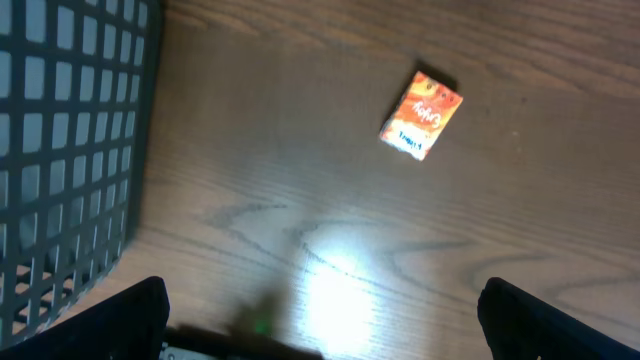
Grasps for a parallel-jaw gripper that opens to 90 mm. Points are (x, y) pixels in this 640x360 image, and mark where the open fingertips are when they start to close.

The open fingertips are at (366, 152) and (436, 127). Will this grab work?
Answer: No

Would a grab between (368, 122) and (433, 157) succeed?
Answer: Yes

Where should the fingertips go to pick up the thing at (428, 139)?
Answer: [[386, 99], [443, 134]]

